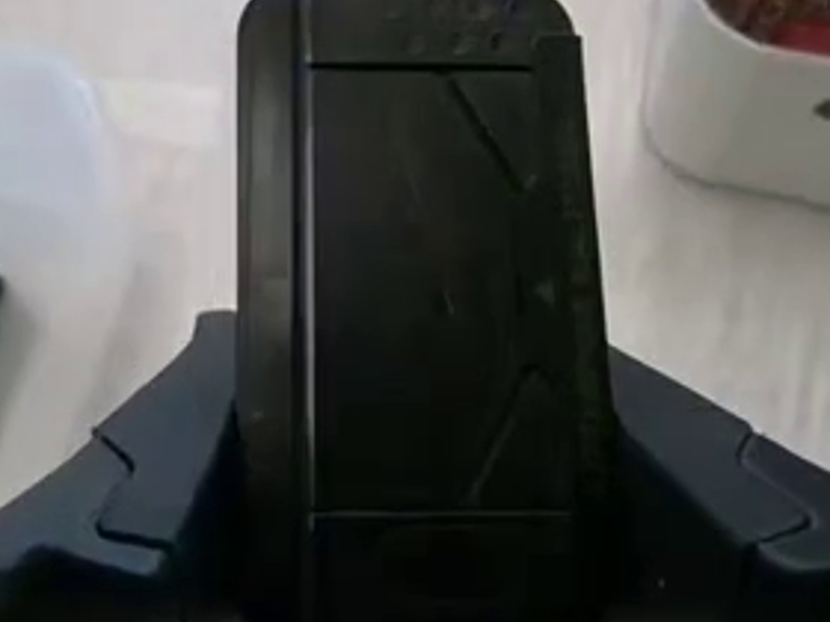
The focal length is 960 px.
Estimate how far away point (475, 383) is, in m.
0.074
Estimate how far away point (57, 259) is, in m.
0.318
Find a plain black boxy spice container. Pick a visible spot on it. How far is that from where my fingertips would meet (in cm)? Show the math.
Where the fingertips would meet: pixel (384, 365), depth ≈ 11.0 cm
Plain black boxy spice container: pixel (422, 306), depth ≈ 7.6 cm
Forward = object depth - fingertip depth = 7.6 - 11.0 = -3.4 cm
Right of the fingertips ≈ 0.0 cm
Down from the fingertips ≈ -1.0 cm
Total distance = sqrt(forward^2 + right^2 + down^2) = sqrt((-3.4)^2 + 0.0^2 + (-1.0)^2) = 3.5 cm
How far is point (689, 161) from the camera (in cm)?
30.4
